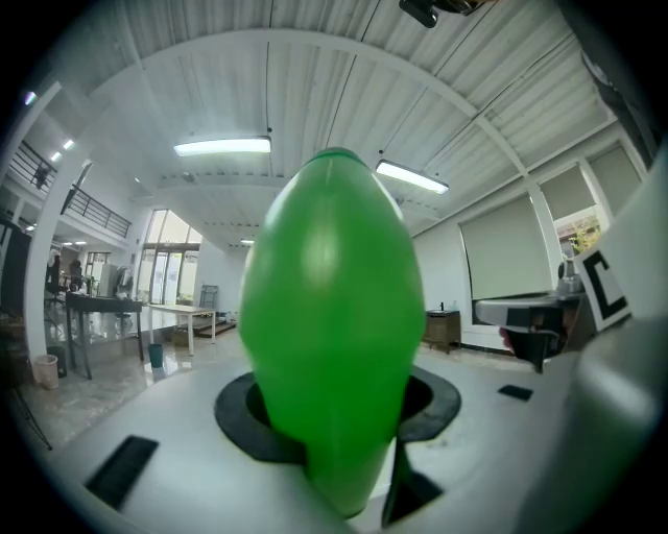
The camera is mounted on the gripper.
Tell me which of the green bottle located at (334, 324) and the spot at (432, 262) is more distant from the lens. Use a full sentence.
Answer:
Between the green bottle located at (334, 324) and the spot at (432, 262), the one lying at greater depth is the spot at (432, 262).
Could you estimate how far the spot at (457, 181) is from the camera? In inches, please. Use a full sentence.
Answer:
Seen from the camera, the spot at (457, 181) lies at a depth of 84.7 in.
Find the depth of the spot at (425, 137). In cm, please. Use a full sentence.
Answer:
The distance from the camera to the spot at (425, 137) is 146.4 cm.
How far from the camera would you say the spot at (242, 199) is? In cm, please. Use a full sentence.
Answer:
From where the picture was taken, the spot at (242, 199) is about 271.6 cm away.
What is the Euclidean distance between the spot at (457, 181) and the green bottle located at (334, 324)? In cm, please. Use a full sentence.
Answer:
A straight line from the spot at (457, 181) to the green bottle located at (334, 324) would be 334.2 cm long.
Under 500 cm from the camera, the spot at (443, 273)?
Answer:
yep
